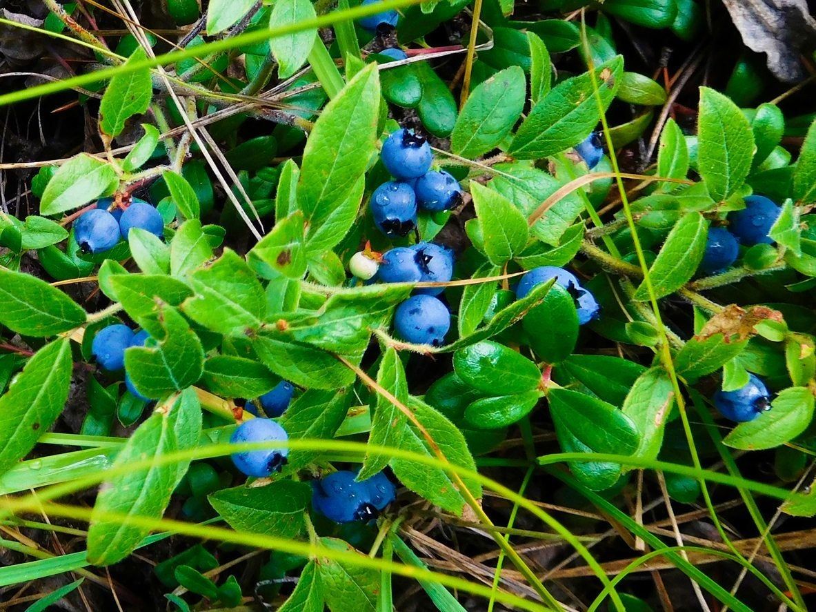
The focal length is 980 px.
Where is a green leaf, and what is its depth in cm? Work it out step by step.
Position in the image: (339, 147)
Endpoints: (307, 224), (373, 65)
Size in pixels = sqrt((373 - 307)**2 + (224 - 65)**2) = 172 px
Actual size ~ 2.3 cm
Distance from the camera = focal length * actual size / size in pixels = 980 * 2.3 / 172 = 13.1 cm
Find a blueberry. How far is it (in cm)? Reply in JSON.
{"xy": [544, 277], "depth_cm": 15.5}
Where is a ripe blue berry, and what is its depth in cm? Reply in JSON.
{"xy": [263, 455], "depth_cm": 13.6}
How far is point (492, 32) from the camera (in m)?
0.188
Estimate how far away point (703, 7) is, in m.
0.199
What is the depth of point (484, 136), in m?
0.161
